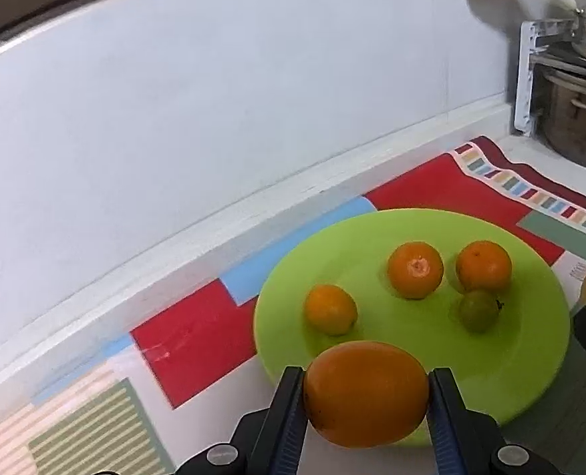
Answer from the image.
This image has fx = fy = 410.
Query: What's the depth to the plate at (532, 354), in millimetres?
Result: About 209 millimetres from the camera.
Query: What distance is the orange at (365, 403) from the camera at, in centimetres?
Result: Its depth is about 9.3 centimetres.
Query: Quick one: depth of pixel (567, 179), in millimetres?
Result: Somewhere near 384 millimetres.
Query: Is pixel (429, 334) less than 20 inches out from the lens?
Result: Yep
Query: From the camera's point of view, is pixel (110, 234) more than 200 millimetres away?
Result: Yep
